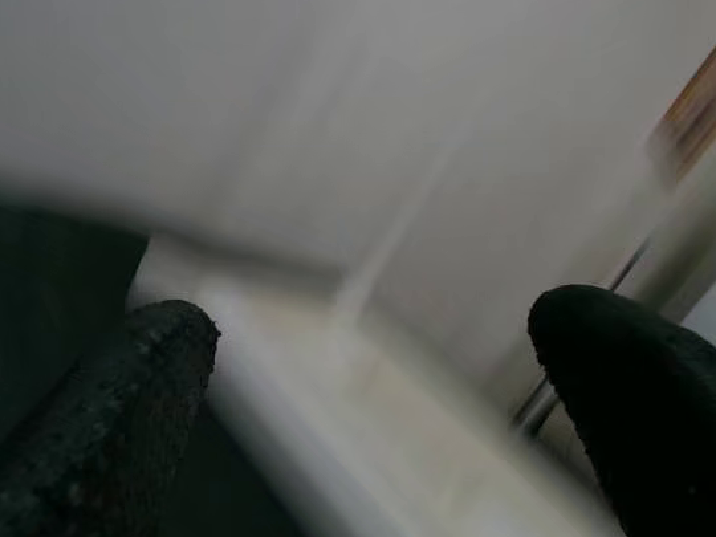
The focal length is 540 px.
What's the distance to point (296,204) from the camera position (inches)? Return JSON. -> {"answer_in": 31.7}
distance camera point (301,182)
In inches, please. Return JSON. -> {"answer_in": 31.4}
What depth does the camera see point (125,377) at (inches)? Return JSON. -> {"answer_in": 2.6}
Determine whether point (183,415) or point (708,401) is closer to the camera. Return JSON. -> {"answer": "point (708,401)"}
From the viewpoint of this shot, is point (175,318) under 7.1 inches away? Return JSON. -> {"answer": true}
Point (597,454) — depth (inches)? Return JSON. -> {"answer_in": 3.2}
